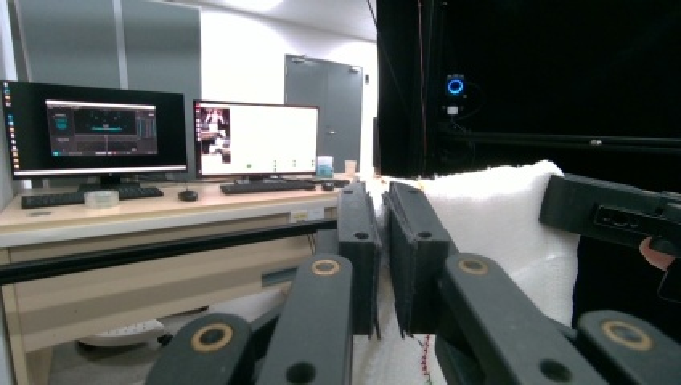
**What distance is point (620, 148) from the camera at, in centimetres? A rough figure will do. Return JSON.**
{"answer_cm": 94}

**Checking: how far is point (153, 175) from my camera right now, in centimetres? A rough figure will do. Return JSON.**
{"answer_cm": 168}

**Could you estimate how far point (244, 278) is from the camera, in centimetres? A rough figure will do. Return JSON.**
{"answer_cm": 146}

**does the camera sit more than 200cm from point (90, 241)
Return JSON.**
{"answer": false}

